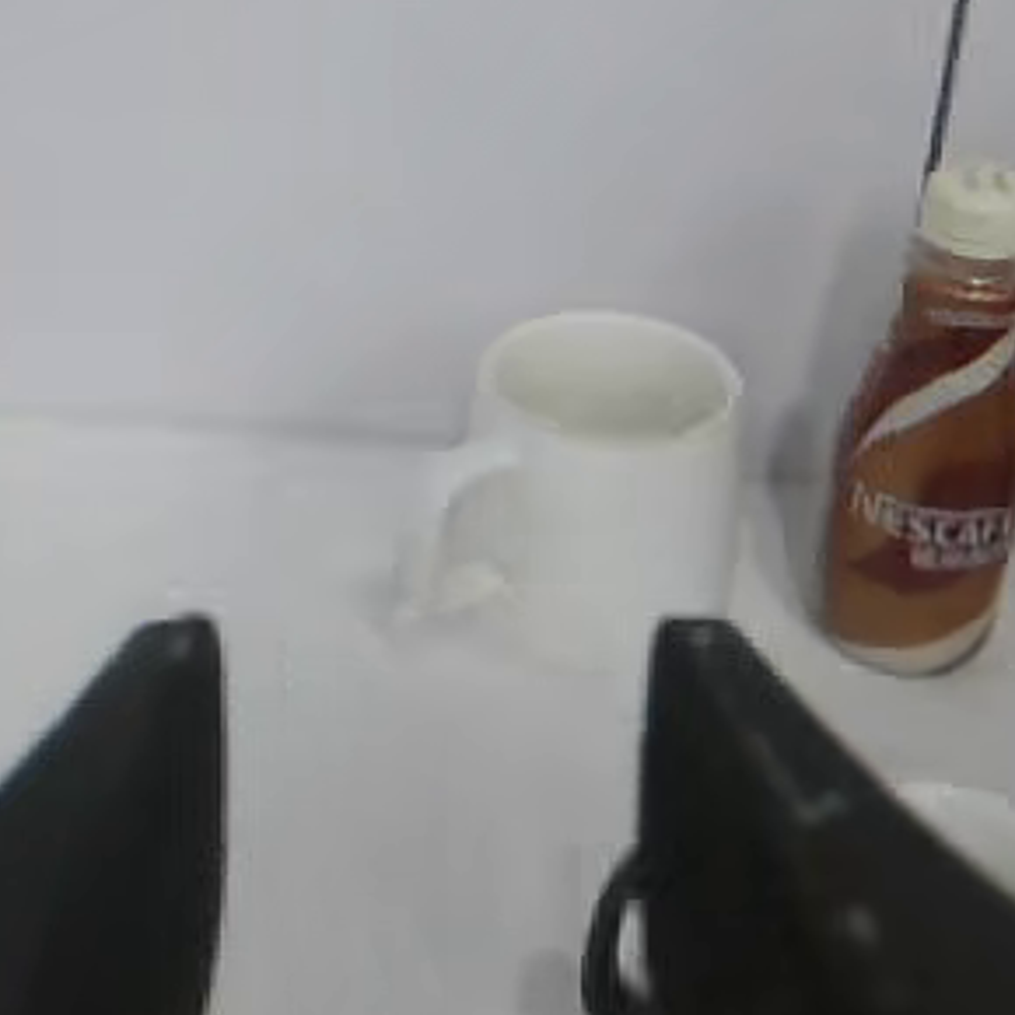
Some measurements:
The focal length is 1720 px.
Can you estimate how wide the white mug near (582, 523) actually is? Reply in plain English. The real-world width of the white mug near (582, 523) is close to 9 cm.
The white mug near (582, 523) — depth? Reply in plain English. The range from the camera to the white mug near (582, 523) is 51 cm.
